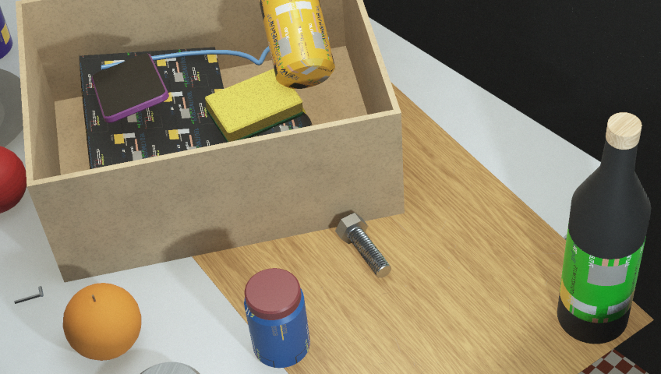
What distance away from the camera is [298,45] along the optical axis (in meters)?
1.379

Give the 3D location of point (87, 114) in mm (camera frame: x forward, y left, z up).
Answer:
(1459, 286, 86)

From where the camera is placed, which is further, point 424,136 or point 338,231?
point 424,136

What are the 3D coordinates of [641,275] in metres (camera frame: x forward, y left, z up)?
(2.074, -0.520, -0.148)

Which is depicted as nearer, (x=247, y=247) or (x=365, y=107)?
(x=247, y=247)

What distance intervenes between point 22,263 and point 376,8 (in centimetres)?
96.5

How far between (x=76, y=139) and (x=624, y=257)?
0.712 m

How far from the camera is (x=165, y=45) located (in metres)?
1.570

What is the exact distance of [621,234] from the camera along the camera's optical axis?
1.174 meters

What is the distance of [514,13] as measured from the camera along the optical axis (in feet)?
6.280

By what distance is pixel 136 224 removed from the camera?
1366 millimetres

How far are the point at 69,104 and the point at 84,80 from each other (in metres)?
0.110

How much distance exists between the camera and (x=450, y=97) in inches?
61.67

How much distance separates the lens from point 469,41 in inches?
80.49

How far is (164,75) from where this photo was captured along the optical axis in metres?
1.515

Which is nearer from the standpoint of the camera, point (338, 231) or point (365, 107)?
point (338, 231)

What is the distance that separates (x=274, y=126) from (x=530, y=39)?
0.643 m

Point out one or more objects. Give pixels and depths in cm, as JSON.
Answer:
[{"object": "phone", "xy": [129, 88], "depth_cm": 141.6}, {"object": "sponge", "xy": [252, 107], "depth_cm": 141.1}]
